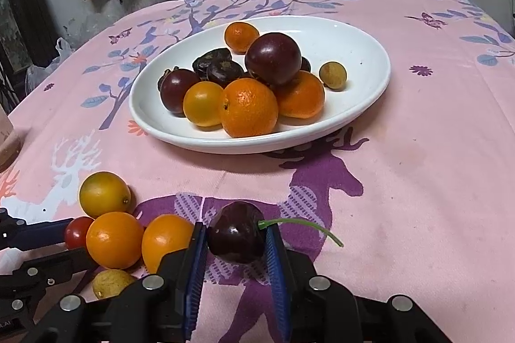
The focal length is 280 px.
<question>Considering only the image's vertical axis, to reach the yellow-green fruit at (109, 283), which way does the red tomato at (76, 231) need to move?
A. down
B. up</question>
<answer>A</answer>
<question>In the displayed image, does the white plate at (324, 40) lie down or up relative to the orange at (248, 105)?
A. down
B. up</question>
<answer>B</answer>
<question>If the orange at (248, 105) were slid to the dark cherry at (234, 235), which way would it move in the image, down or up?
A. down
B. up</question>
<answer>A</answer>
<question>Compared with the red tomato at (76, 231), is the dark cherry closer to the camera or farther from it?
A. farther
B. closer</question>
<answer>B</answer>
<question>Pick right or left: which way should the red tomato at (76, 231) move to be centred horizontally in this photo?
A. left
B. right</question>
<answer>B</answer>
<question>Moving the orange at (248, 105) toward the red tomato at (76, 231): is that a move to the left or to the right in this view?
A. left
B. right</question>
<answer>A</answer>
